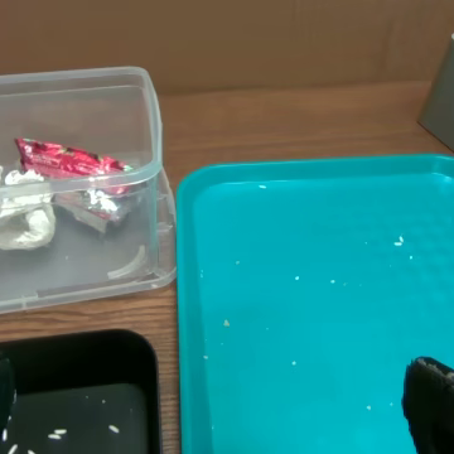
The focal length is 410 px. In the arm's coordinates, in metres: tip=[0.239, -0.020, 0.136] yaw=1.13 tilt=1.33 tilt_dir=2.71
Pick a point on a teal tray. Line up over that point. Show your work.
Teal tray: pixel (323, 298)
Where the gripper would land: below the picture
Error right in the picture ~ 0.081 m
Error up in the picture ~ 0.143 m
Picture right, in the arm's axes = (cos(yaw), sin(yaw)) = (cos(1.13), sin(1.13)) = (0.427, 0.904)
Picture up, in the arm's axes = (-sin(yaw), cos(yaw)) = (-0.904, 0.427)
Move = error right * picture right + error up * picture up = 0.081 * (0.427, 0.904) + 0.143 * (-0.904, 0.427) = (-0.095, 0.134) m
New position = tip + move = (0.239, -0.020) + (-0.095, 0.134) = (0.144, 0.114) m
Distance to move = sqrt((-0.095)**2 + 0.134**2) = 0.164 m
Lined up before moving (within 0.02 m)? 0.164 >= 0.02, so no
